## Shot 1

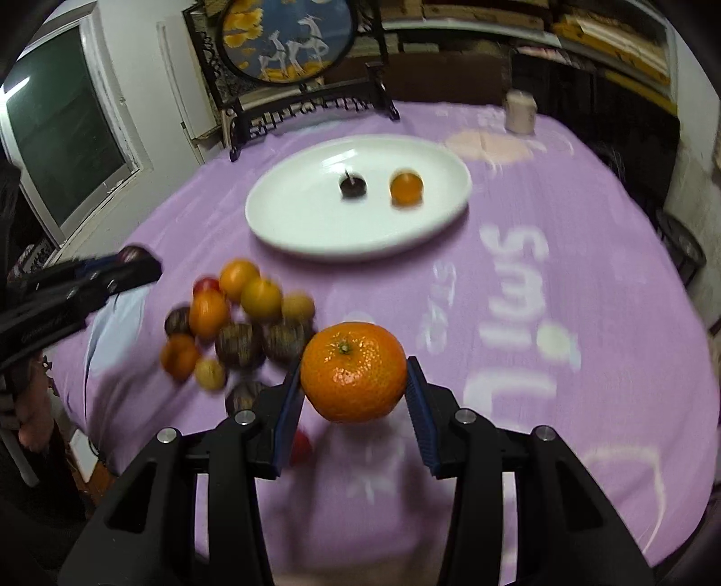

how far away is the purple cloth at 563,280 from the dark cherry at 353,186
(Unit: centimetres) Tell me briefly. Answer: roughly 23.9 centimetres
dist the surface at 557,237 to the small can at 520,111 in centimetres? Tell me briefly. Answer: approx 35.0 centimetres
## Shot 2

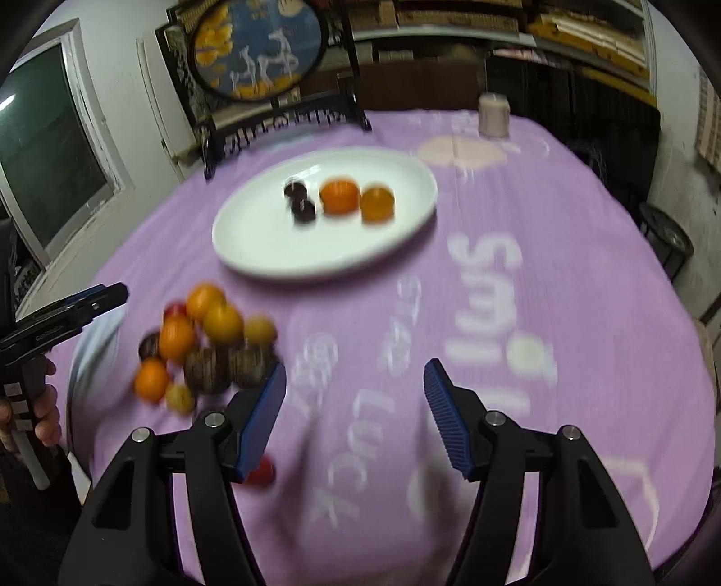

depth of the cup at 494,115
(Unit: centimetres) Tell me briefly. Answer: I'd estimate 40.1 centimetres.
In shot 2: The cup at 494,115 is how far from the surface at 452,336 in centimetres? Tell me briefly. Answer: It comes to 47.1 centimetres.
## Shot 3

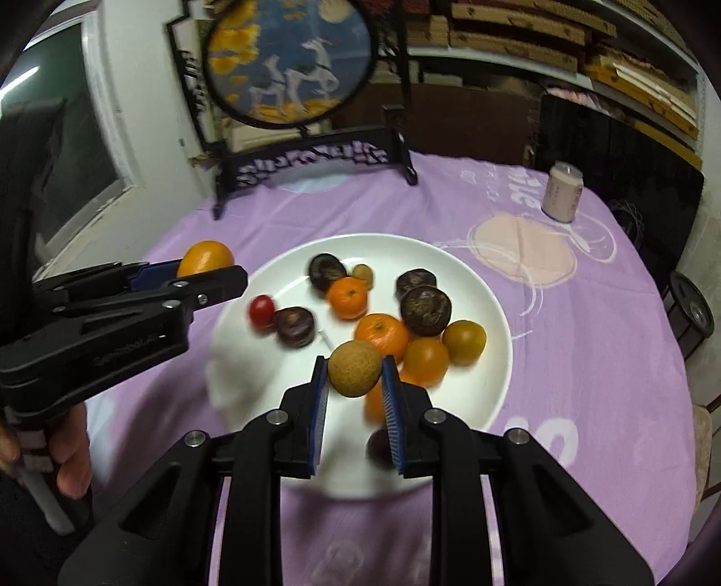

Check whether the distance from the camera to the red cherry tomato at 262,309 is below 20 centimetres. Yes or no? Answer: no
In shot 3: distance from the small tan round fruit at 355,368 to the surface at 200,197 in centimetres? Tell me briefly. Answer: It comes to 154.9 centimetres.
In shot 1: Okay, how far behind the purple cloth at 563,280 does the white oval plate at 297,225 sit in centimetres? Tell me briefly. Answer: About 9.6 centimetres further away.
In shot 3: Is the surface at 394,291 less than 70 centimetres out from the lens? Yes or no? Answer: yes
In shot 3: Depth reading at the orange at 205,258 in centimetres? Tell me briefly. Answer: I'd say 13.8 centimetres.
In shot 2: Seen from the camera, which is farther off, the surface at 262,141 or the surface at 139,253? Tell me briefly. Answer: The surface at 262,141 lies farther out.
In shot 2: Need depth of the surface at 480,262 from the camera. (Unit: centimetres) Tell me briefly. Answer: Roughly 23.1 centimetres from the viewpoint.
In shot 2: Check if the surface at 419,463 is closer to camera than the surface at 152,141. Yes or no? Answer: yes
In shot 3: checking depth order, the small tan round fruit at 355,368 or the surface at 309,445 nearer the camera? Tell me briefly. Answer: Going with the surface at 309,445.
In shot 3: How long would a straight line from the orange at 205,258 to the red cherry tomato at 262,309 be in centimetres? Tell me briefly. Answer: roughly 11.2 centimetres
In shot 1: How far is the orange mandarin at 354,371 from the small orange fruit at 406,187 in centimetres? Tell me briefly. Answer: About 22.1 centimetres apart.
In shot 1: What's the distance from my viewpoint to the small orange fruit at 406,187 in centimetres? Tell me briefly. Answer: Roughly 26.5 centimetres from the viewpoint.
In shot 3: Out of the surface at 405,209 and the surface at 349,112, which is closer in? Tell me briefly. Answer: It looks like the surface at 405,209 is nearer.
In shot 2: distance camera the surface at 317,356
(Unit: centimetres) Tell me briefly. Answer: I'd say 19.7 centimetres.
